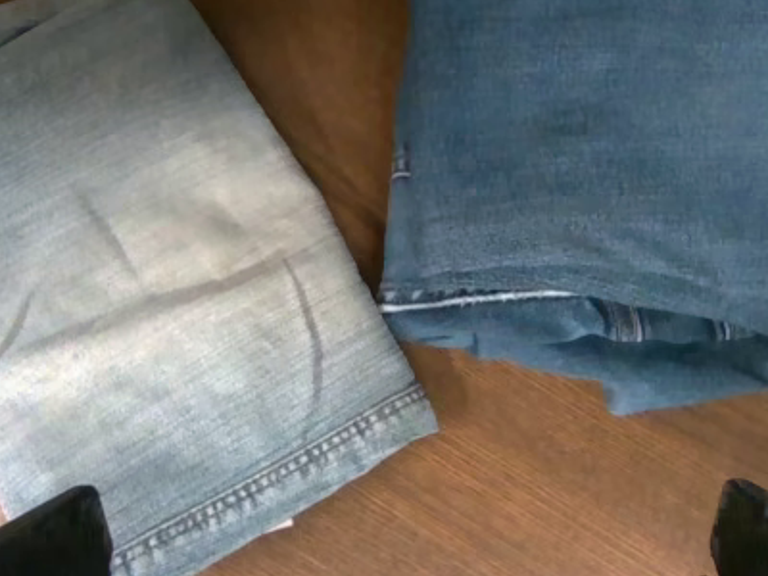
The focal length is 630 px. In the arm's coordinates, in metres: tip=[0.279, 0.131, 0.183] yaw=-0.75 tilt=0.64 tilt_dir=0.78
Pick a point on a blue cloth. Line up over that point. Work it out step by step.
Blue cloth: at (613, 256)
Where the gripper would land: (402, 451)
Offset right in the picture ≈ 0.080 m
Offset up in the picture ≈ 0.076 m
Picture right, in the arm's axes = (cos(yaw), sin(yaw)) = (cos(-0.75), sin(-0.75)) = (0.732, -0.682)
Picture up, in the arm's axes = (-sin(yaw), cos(yaw)) = (0.682, 0.732)
Move = offset right × picture right + offset up × picture up = 0.080 × (0.732, -0.682) + 0.076 × (0.682, 0.732) = (0.110, 0.001) m
Goal = tip + move = (0.279, 0.131) + (0.110, 0.001) = (0.389, 0.132) m
Distance to move = √(0.110² + 0.001²) = 0.110 m
Already lined up (within 0.02 m)? 0.110 ≥ 0.02, so no
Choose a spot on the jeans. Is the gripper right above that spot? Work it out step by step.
Jeans: at (173, 361)
Where the gripper would land: (402, 451)
Offset right in the picture ≈ -0.091 m
Offset up in the picture ≈ 0.034 m
Picture right, in the arm's axes = (cos(yaw), sin(yaw)) = (cos(-0.75), sin(-0.75)) = (0.732, -0.682)
Picture up, in the arm's axes = (-sin(yaw), cos(yaw)) = (0.682, 0.732)
Move = offset right × picture right + offset up × picture up = -0.091 × (0.732, -0.682) + 0.034 × (0.682, 0.732) = (-0.043, 0.087) m
Goal = tip + move = (0.279, 0.131) + (-0.043, 0.087) = (0.236, 0.218) m
Distance to move = √((-0.043)² + 0.087²) = 0.097 m
Lined up (within 0.02 m)? 0.097 ≥ 0.02, so no
